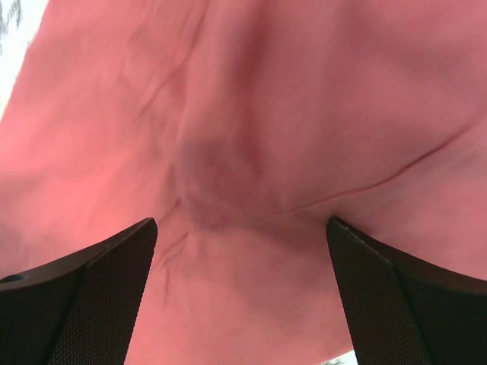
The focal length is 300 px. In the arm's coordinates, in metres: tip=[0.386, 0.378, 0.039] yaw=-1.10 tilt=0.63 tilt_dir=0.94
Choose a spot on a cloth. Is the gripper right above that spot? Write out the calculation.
Cloth: at (246, 121)
Spot straight below the gripper: (252, 210)
Error right in the picture ≈ -0.003 m
Error up in the picture ≈ 0.049 m
Picture right, in the arm's axes = (cos(yaw), sin(yaw)) = (cos(-1.10), sin(-1.10)) = (0.454, -0.891)
Picture up, in the arm's axes = (-sin(yaw), cos(yaw)) = (0.891, 0.454)
Move = error right × picture right + error up × picture up = -0.003 × (0.454, -0.891) + 0.049 × (0.891, 0.454) = (0.042, 0.025) m
New position = tip + move = (0.386, 0.378) + (0.042, 0.025) = (0.428, 0.403) m
Length of the move = √(0.042² + 0.025²) = 0.049 m
Lined up (within 0.02 m)? 0.049 ≥ 0.02, so no
